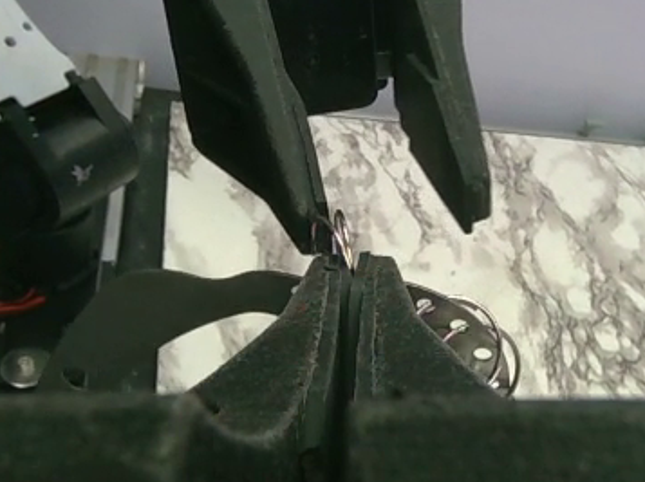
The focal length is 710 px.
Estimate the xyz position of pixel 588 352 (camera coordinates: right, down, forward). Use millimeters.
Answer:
(216, 91, 567)

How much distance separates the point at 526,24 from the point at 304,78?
62.2 centimetres

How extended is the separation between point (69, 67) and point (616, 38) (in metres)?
0.619

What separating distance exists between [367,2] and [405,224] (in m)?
0.442

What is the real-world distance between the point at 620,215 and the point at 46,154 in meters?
0.558

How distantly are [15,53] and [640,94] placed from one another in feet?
2.378

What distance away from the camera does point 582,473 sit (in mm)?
31

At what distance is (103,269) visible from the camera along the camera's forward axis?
0.541 metres

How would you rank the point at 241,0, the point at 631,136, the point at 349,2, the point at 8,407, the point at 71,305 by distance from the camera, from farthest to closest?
the point at 631,136 → the point at 71,305 → the point at 349,2 → the point at 241,0 → the point at 8,407

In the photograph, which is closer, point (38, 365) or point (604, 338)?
point (38, 365)

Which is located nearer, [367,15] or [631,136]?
[367,15]

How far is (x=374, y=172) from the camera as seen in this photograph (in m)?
0.687

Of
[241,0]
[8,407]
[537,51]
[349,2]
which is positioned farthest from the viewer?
[537,51]

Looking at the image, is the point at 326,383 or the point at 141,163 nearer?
the point at 326,383

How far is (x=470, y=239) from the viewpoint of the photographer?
64.4cm

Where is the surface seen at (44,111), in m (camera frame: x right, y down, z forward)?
(-0.162, -0.077, 0.425)

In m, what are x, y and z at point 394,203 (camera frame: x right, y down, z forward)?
(0.068, -0.036, 0.661)

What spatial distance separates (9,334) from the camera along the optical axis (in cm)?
47.9

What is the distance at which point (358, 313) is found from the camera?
0.109 m

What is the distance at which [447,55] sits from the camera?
0.164m

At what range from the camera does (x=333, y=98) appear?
0.221 metres

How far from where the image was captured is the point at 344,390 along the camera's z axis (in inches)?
3.32

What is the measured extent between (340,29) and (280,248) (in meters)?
0.390
